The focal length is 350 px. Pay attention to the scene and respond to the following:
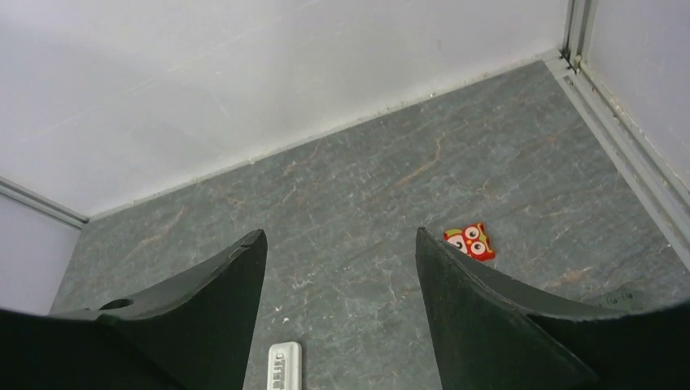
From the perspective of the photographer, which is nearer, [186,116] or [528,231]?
[528,231]

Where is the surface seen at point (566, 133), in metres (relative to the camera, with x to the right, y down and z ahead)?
(0.330, -0.091, 0.515)

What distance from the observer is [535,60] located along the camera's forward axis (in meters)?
0.61

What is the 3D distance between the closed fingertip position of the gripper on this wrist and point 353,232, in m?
0.42

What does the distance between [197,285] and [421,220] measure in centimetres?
47.4

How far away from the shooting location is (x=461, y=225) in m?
0.50

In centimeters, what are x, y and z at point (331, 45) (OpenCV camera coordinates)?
(-2.0, -25.2, 59.1)

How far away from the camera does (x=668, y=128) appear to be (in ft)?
1.42

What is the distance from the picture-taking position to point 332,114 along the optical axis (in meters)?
0.71

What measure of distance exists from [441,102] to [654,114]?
0.30 m

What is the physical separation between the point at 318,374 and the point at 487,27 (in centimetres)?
60.2

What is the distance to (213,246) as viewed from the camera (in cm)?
67.4

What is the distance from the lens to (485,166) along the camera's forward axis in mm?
539

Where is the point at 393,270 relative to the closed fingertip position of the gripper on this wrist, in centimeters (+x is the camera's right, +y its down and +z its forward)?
(7.4, 9.1, 36.1)

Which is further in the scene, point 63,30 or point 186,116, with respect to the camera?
point 186,116

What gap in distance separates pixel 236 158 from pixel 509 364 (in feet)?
2.52

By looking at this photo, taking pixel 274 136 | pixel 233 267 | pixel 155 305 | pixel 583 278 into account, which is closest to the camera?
pixel 155 305

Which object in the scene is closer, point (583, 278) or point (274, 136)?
point (583, 278)

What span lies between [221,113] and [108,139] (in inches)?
9.87

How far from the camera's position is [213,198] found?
750 mm

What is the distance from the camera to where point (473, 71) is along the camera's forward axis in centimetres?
64.2

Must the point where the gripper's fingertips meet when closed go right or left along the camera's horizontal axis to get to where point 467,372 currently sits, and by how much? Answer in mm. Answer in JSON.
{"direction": "right", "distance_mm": 33}

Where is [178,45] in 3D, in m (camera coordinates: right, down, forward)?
(-0.268, -0.246, 0.569)

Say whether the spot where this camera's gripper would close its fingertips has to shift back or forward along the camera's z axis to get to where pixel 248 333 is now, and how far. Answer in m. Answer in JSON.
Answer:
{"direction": "back", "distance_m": 0.027}

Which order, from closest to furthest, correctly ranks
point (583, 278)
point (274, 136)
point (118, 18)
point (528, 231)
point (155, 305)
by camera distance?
point (155, 305) → point (583, 278) → point (528, 231) → point (118, 18) → point (274, 136)

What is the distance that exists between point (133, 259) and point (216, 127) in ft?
1.11

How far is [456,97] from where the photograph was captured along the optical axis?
0.63 metres
